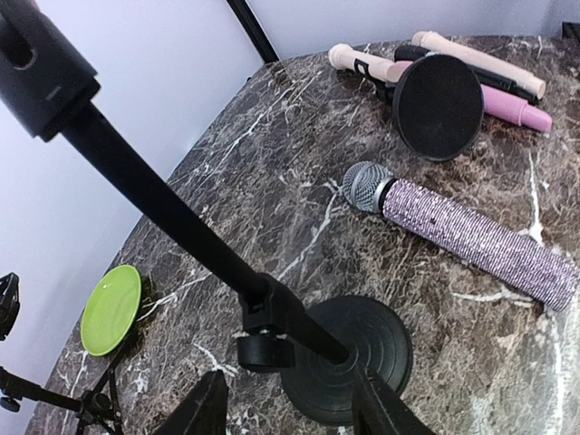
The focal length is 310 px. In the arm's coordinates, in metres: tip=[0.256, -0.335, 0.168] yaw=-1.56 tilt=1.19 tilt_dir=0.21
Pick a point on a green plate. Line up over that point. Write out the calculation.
Green plate: pixel (113, 304)
Where the gripper would land: (380, 411)
Error right in the picture ≈ -0.369 m
Error up in the picture ≈ 0.160 m
Picture right, in the arm's axes = (cos(yaw), sin(yaw)) = (cos(-1.56), sin(-1.56)) = (0.011, -1.000)
Picture up, in the arm's axes = (-sin(yaw), cos(yaw)) = (1.000, 0.011)
Move = error right · picture right + error up · picture up = -0.369 · (0.011, -1.000) + 0.160 · (1.000, 0.011) = (0.156, 0.371) m
Target = tip + move = (0.256, -0.335) + (0.156, 0.371) = (0.412, 0.036) m
Length of the move = √(0.156² + 0.371²) = 0.402 m
Lined up before the move (within 0.02 m)? 0.402 ≥ 0.02, so no
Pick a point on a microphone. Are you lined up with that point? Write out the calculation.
Microphone: pixel (502, 253)
Where the gripper would land: (380, 411)
Error right in the picture ≈ 0.119 m
Error up in the picture ≈ 0.086 m
Picture right, in the arm's axes = (cos(yaw), sin(yaw)) = (cos(-1.56), sin(-1.56)) = (0.011, -1.000)
Picture up, in the arm's axes = (-sin(yaw), cos(yaw)) = (1.000, 0.011)
Move = error right · picture right + error up · picture up = 0.119 · (0.011, -1.000) + 0.086 · (1.000, 0.011) = (0.087, -0.118) m
Target = tip + move = (0.256, -0.335) + (0.087, -0.118) = (0.343, -0.453) m
Length of the move = √(0.087² + (-0.118)²) = 0.147 m
Lined up (within 0.02 m)? 0.147 ≥ 0.02, so no
